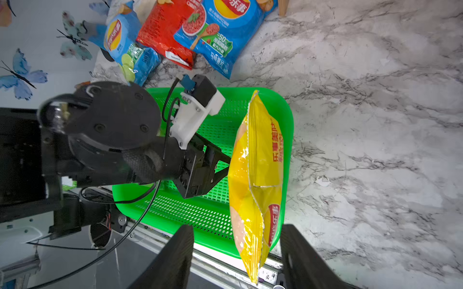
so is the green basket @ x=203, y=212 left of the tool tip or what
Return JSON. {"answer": true}
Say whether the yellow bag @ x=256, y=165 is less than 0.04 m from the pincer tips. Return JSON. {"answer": false}
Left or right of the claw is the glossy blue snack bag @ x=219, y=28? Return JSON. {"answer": "left"}
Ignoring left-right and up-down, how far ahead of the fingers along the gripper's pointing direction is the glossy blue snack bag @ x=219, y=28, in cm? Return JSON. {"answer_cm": 36.4}
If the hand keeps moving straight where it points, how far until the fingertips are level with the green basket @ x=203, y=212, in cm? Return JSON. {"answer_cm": 19.1}
